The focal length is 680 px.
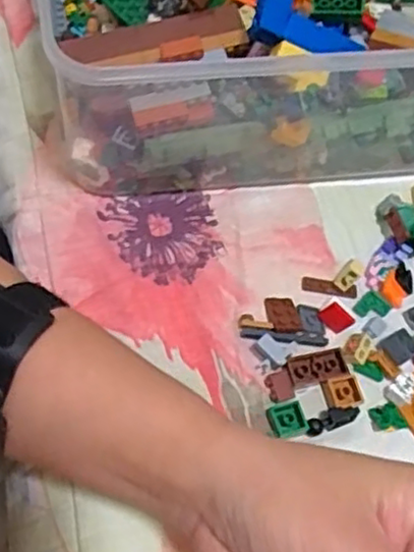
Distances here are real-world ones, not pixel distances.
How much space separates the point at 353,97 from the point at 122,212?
155 mm

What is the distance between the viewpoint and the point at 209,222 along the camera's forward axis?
1.347 feet

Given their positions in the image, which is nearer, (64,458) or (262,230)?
(64,458)

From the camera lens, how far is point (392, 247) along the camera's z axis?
1.376 ft

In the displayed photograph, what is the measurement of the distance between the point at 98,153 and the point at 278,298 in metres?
0.141

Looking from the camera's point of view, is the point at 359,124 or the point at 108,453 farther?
the point at 359,124

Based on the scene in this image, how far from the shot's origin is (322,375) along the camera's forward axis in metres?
0.376

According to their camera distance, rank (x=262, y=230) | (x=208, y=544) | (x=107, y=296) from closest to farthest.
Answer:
(x=208, y=544) < (x=107, y=296) < (x=262, y=230)

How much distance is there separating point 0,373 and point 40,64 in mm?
243

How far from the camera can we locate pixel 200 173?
0.412m

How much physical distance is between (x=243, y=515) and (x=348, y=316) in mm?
168

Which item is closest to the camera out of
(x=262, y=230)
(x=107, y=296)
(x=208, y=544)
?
(x=208, y=544)

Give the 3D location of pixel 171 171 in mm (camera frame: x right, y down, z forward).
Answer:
(-22, -62, 406)

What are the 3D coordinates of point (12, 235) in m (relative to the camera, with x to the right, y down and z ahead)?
(-0.115, -0.024, 0.393)

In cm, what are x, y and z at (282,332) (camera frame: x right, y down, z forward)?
(4.0, 3.1, 37.9)

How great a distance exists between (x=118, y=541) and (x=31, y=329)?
127mm

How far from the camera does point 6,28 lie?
1.501 feet

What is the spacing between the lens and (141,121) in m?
0.404

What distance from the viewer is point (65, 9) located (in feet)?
1.483

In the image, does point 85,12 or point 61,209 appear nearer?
point 61,209

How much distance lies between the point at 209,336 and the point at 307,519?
156 millimetres

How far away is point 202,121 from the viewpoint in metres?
0.411

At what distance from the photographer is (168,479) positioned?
264mm
